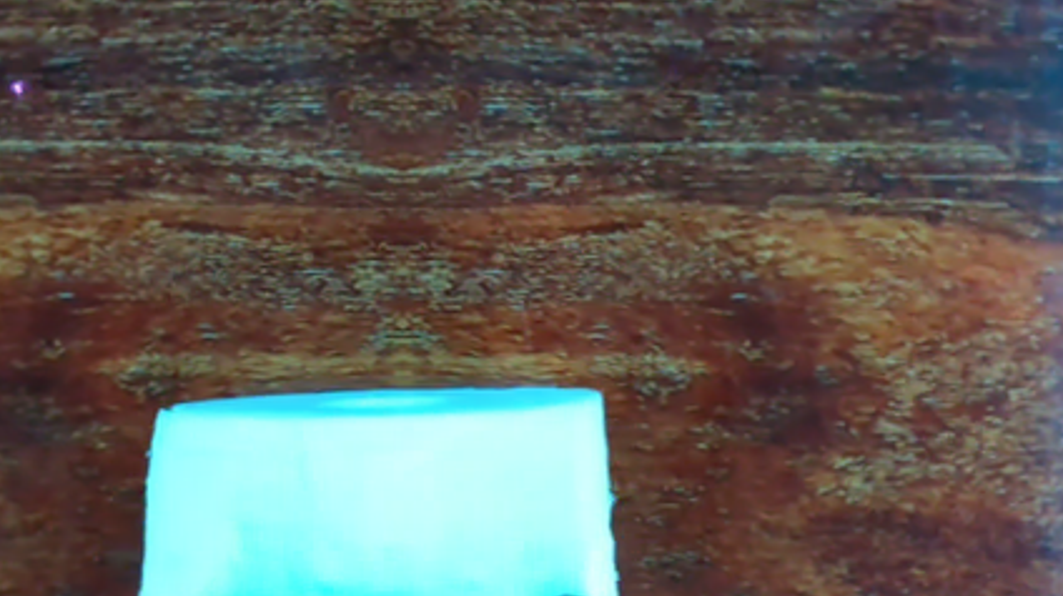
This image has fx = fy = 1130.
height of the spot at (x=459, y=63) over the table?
0.0 centimeters
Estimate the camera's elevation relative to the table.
35.6 centimeters
